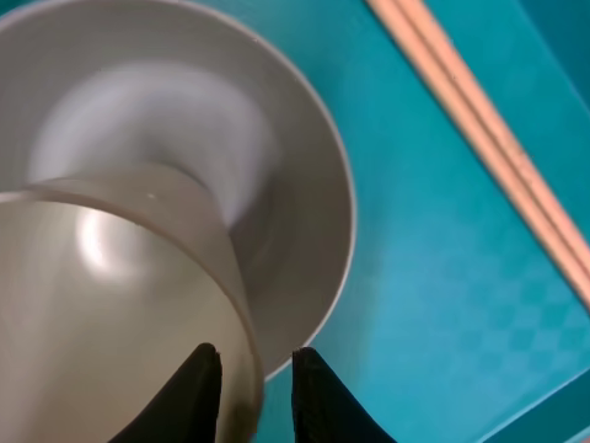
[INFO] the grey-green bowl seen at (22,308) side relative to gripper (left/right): left
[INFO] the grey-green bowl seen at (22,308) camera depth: 5 in
